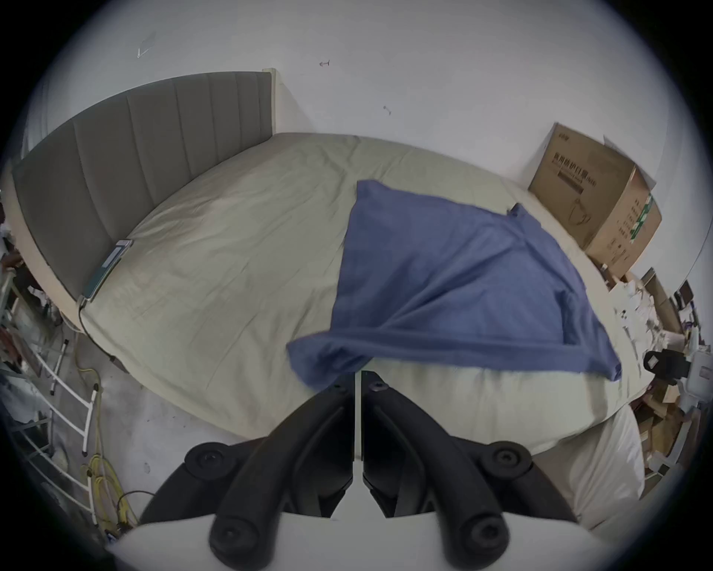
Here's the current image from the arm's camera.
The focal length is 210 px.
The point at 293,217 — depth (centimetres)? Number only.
35.0
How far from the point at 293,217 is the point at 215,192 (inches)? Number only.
10.2
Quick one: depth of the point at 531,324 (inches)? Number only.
10.1
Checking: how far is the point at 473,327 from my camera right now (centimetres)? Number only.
24.4
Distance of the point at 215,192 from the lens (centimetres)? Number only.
40.4
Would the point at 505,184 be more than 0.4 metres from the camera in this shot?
yes
